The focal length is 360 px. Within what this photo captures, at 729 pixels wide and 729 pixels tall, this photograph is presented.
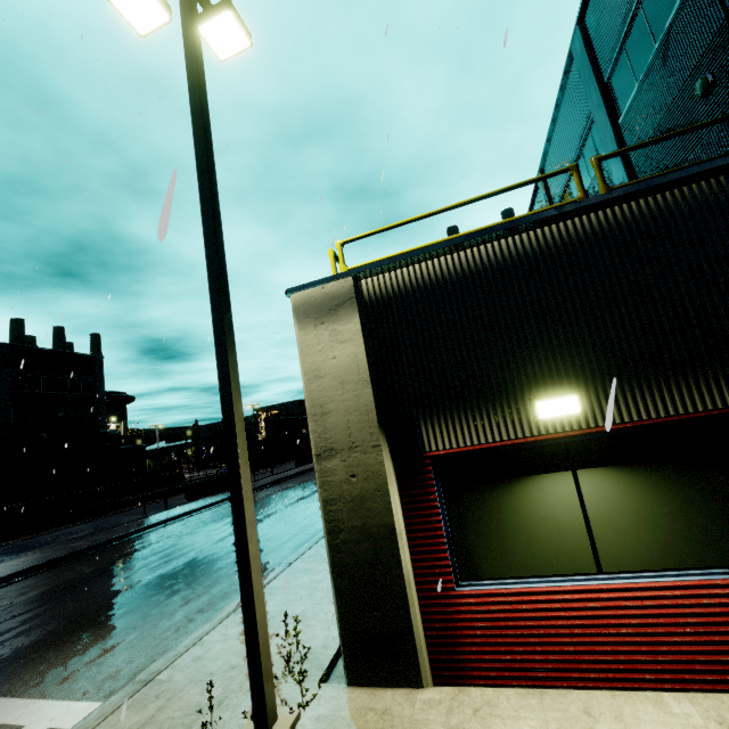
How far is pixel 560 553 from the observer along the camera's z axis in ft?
13.3

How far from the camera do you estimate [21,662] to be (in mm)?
6797

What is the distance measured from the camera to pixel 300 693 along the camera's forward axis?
168 inches

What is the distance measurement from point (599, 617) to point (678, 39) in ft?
39.4

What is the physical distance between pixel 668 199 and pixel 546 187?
18528 millimetres

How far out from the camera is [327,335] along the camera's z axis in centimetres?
483

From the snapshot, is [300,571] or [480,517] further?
[300,571]

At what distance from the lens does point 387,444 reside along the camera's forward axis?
4.54 meters

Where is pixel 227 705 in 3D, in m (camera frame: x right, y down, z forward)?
(-1.61, 4.00, 4.28)

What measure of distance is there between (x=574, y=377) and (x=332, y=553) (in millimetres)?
3532

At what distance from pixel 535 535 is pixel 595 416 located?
1506 millimetres

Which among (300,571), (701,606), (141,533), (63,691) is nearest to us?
(701,606)

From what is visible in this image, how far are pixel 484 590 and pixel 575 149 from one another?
17.5 metres

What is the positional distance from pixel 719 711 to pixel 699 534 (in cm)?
143

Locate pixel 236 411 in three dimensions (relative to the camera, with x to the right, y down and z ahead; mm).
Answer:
(-1491, 550, 4242)

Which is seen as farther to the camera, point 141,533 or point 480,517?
point 141,533

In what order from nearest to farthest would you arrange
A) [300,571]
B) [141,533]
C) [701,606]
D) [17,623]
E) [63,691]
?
[701,606] < [63,691] < [300,571] < [17,623] < [141,533]

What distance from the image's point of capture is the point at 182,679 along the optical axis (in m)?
4.94

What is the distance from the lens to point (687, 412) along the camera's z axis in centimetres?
376

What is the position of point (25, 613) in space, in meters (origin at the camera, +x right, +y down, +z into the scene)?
(-8.73, 6.41, 9.39)

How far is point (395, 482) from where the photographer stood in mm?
4523

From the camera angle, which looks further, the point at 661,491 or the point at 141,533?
the point at 141,533

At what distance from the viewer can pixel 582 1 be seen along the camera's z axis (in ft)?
38.0
